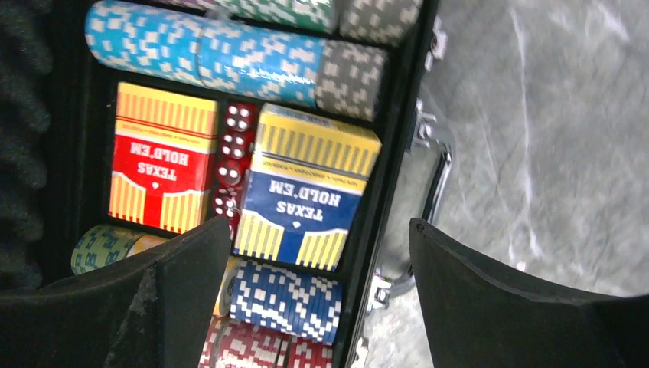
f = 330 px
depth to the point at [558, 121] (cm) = 20.9
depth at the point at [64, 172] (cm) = 21.0
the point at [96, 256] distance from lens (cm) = 21.2
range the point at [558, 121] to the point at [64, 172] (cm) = 31.6
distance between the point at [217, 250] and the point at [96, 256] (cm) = 13.2
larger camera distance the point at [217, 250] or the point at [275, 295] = point at [275, 295]
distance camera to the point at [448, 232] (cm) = 23.0
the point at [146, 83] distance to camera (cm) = 21.0
